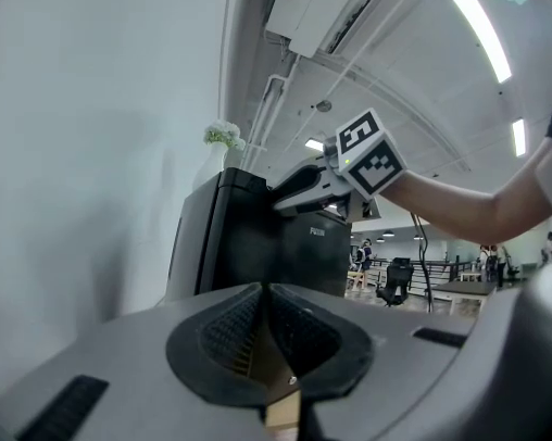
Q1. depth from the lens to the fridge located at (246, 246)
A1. The fridge located at (246, 246) sits about 9.7 inches away.

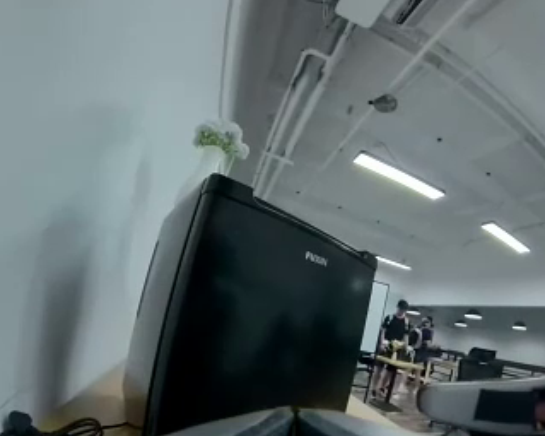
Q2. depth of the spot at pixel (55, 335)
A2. The spot at pixel (55, 335) sits about 15.6 inches away.

